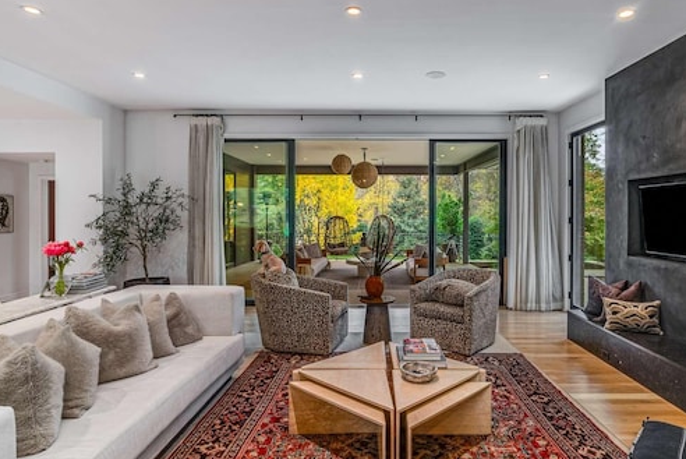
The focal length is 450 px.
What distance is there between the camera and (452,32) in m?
3.44

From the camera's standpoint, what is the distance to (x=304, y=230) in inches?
279

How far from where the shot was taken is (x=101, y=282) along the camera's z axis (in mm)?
3990

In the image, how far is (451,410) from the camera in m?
2.60

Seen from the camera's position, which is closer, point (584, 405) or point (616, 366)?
point (584, 405)

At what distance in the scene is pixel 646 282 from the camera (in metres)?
3.93

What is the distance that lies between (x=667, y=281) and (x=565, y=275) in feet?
7.67

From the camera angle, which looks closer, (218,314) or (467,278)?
(218,314)

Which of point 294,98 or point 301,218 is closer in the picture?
point 294,98

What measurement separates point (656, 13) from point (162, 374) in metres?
4.08

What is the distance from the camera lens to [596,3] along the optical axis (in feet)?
9.56

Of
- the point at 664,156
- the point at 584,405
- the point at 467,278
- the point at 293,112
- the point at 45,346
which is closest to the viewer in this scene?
the point at 45,346

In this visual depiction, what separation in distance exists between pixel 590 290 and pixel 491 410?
2.32 metres

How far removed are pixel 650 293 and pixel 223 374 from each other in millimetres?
3698

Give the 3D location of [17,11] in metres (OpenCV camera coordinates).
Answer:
(-2.28, -1.53, 3.29)

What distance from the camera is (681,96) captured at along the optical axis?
11.2 ft

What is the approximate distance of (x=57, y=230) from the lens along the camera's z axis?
19.2 ft

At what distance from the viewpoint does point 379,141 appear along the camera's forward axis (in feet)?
22.1

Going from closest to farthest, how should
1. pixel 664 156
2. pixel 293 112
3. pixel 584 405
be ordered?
pixel 584 405, pixel 664 156, pixel 293 112

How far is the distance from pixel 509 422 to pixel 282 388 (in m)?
1.64

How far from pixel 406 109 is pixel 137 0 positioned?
3713mm

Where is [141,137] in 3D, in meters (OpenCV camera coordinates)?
(-2.75, -1.27, 6.35)

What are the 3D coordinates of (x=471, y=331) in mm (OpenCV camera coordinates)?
(1193, 935, 4082)
